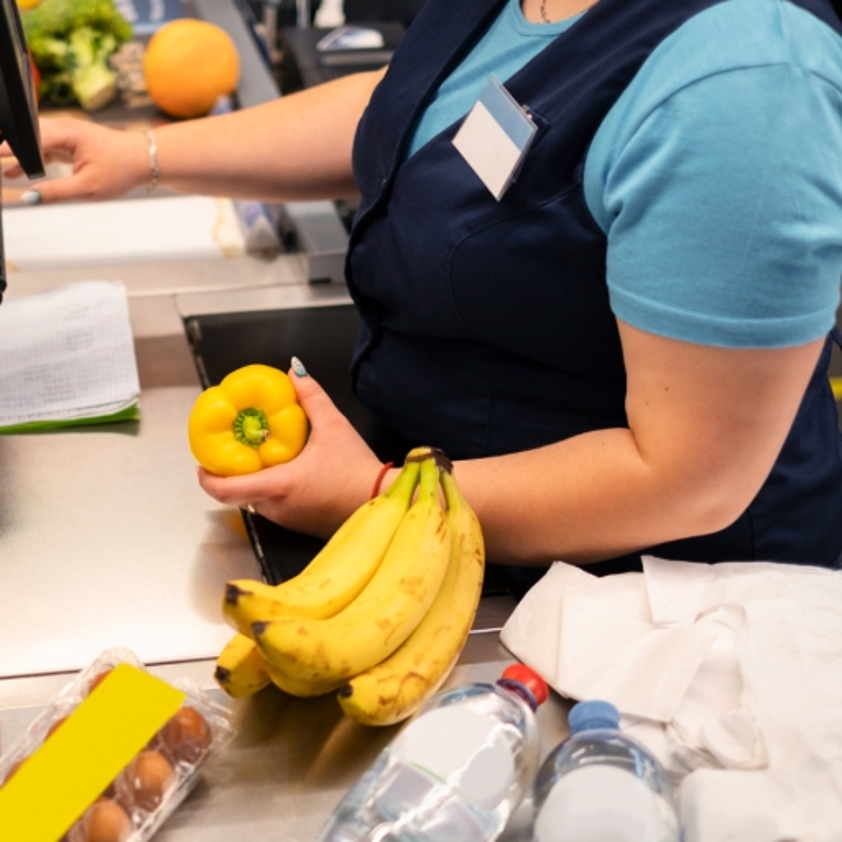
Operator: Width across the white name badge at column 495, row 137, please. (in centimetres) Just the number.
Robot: 4.9
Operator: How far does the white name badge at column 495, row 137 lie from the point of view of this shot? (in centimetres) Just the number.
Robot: 123.0
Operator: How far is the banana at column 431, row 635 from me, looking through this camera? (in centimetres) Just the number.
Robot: 118.5
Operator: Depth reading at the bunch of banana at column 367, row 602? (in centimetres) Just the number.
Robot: 116.0
